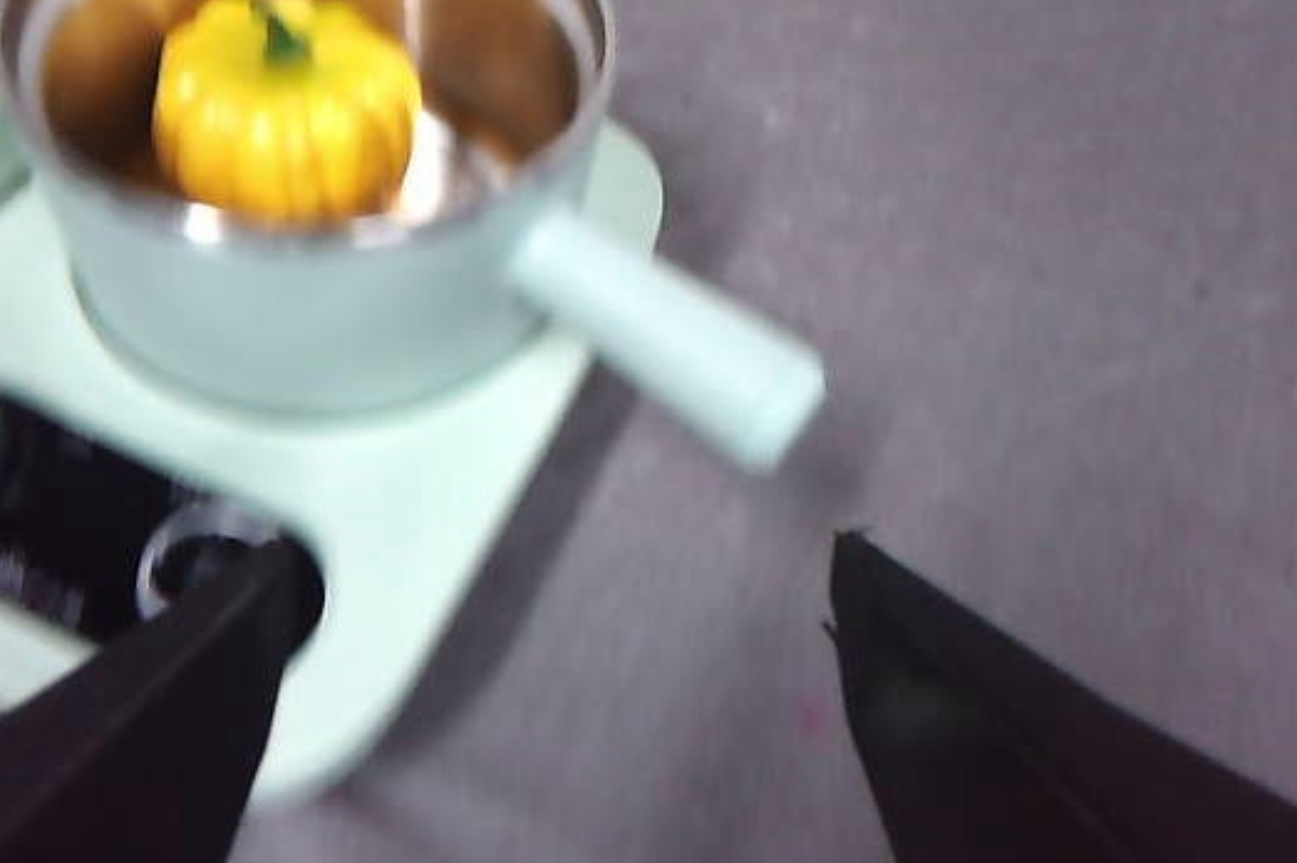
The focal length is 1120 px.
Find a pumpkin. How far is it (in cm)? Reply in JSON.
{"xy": [286, 102], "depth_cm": 32.3}
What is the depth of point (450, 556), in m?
0.298
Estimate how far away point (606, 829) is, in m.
0.314
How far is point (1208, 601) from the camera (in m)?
0.378
